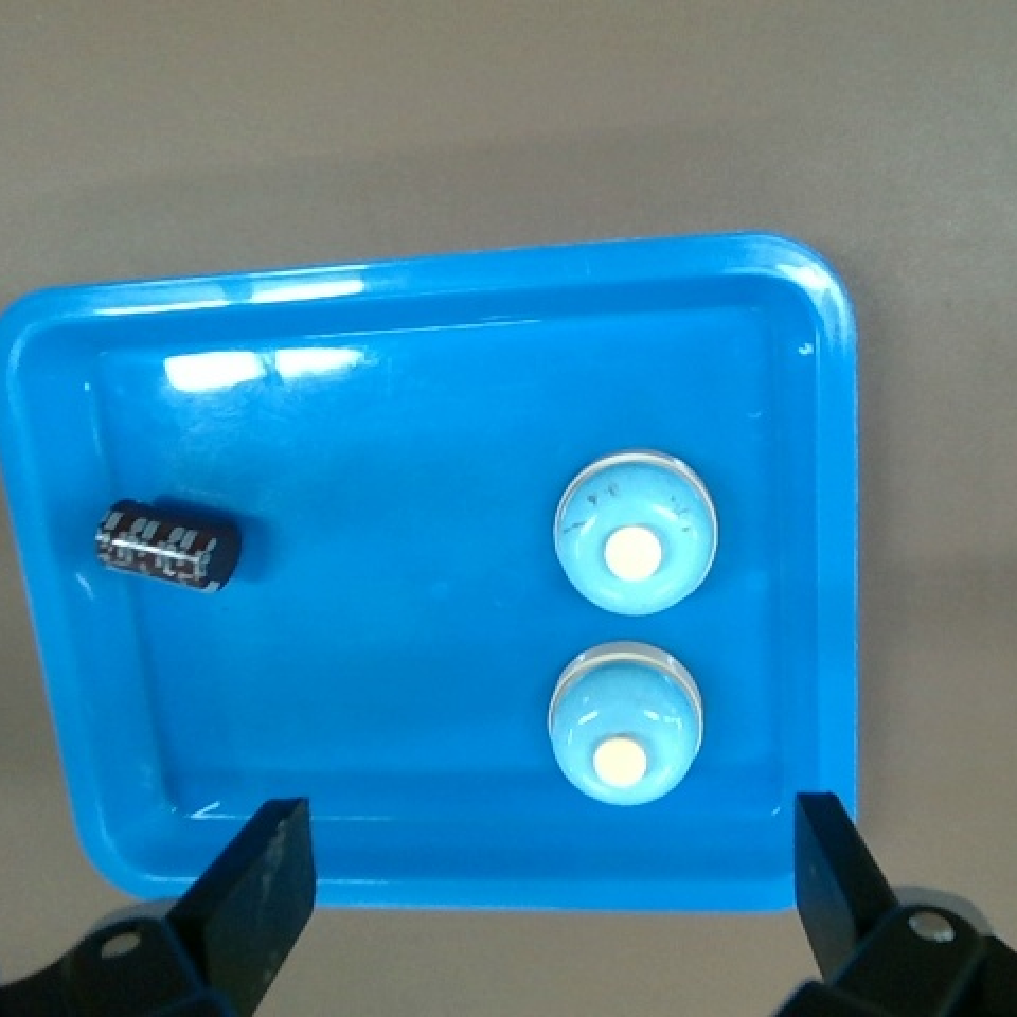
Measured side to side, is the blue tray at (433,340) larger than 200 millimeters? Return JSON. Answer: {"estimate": true}
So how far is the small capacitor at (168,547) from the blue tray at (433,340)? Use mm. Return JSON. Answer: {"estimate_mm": 134}
